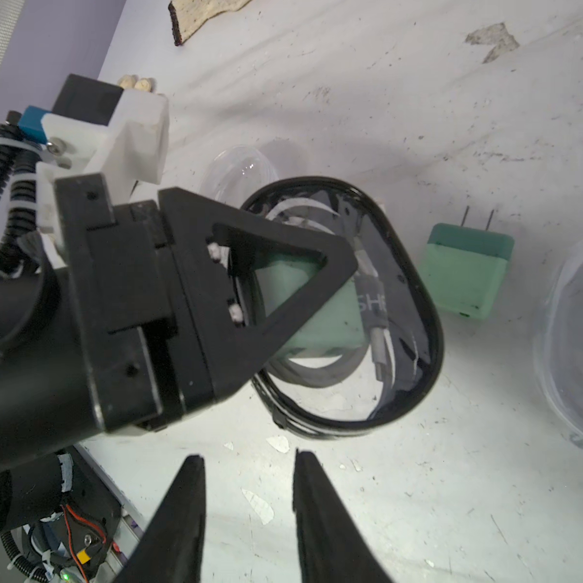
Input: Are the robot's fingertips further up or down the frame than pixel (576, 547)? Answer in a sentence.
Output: The robot's fingertips are further up in the frame.
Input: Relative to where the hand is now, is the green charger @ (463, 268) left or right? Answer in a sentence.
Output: Pretty sure it's right.
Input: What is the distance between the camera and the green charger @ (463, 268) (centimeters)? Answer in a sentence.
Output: It's 18.7 centimetres away.
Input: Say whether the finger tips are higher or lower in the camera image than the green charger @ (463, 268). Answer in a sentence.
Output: In the camera image, the finger tips appear lower than the green charger @ (463, 268).
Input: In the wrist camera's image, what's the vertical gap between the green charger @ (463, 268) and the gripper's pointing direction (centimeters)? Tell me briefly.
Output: 1.2 centimetres up in the wrist view.
